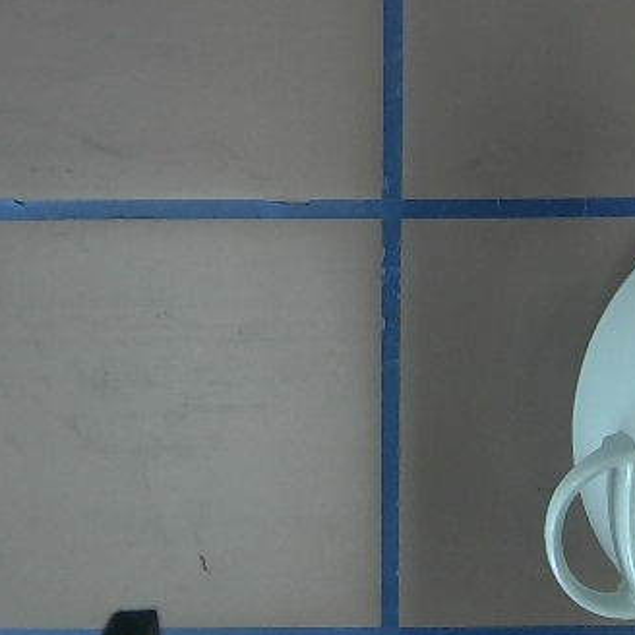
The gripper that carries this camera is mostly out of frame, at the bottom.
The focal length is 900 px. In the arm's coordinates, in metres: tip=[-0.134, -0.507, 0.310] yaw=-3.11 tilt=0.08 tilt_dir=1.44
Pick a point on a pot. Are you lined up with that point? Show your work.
Pot: at (634, 401)
Where the gripper would land: (389, 307)
Error right in the picture ≈ 0.097 m
Error up in the picture ≈ -0.019 m
Picture right, in the arm's axes = (cos(yaw), sin(yaw)) = (cos(-3.11), sin(-3.11)) = (-1.000, -0.032)
Picture up, in the arm's axes = (-sin(yaw), cos(yaw)) = (0.032, -1.000)
Move = error right × picture right + error up × picture up = 0.097 × (-1.000, -0.032) + (-0.019) × (0.032, -1.000) = (-0.098, 0.016) m
Target = tip + move = (-0.134, -0.507) + (-0.098, 0.016) = (-0.232, -0.491) m
Distance to move = √((-0.098)² + 0.016²) = 0.099 m
Lined up (within 0.02 m)? 0.099 ≥ 0.02, so no
